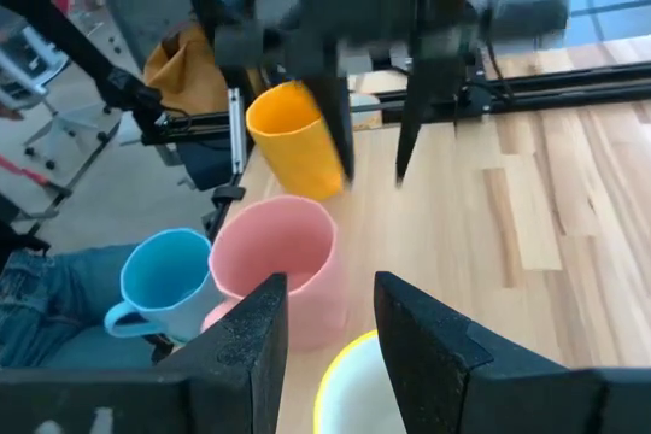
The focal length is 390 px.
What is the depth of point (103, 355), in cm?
62.6
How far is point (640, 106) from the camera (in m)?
0.574
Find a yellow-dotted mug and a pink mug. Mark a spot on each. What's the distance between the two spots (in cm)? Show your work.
Yellow-dotted mug: at (283, 119), depth ≈ 40.1 cm
Pink mug: at (279, 236), depth ≈ 31.5 cm
Offset in the image plane ≈ 11.6 cm
Depth offset = 40.1 - 31.5 = 8.6 cm
Straight-line distance = sqrt(offset in the image plane^2 + depth offset^2) = sqrt(11.6^2 + 8.6^2) = 14.4 cm
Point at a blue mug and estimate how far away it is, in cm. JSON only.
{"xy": [158, 257], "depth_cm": 38.7}
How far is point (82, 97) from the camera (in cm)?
317.5
